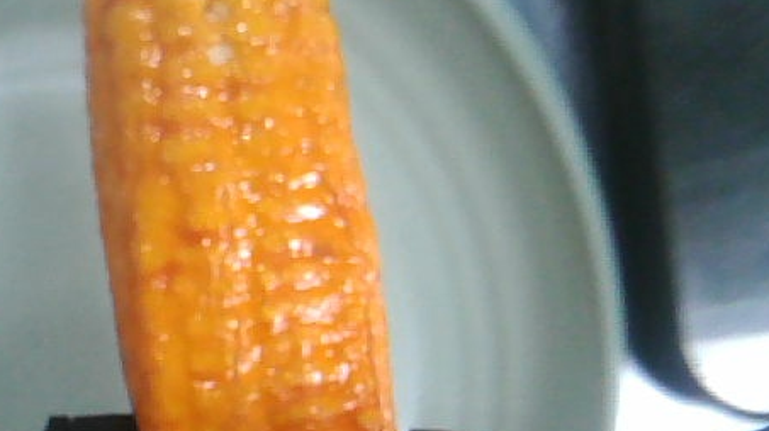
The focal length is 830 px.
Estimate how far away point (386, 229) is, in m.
0.17
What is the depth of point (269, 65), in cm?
9.4
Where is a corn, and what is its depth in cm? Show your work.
Pixel: (238, 233)
Edge pixels: (116, 313), (380, 283)
Span in the image = sqrt((380 - 116)**2 + (313 - 283)**2) = 266 px
True span ~ 3.1 cm
Distance = focal length * true span / span in the image = 830 * 3.1 / 266 = 9.7 cm
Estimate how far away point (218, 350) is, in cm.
9.0
